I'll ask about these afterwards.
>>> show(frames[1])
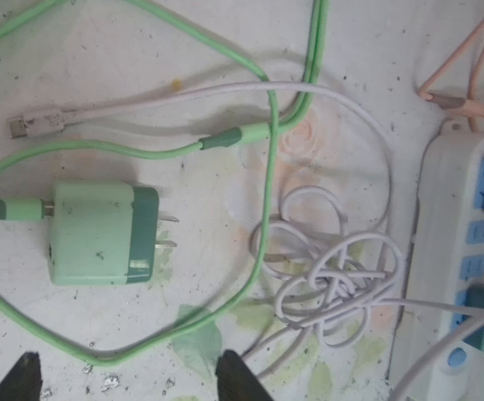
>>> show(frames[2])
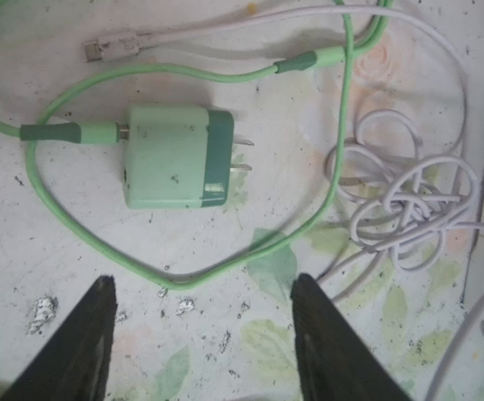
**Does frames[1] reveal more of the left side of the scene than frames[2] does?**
no

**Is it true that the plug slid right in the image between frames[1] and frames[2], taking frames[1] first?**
yes

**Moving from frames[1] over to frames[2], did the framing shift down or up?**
down

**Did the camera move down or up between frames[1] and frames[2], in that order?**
down

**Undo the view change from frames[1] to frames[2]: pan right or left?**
right

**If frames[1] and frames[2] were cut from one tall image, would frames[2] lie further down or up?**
down

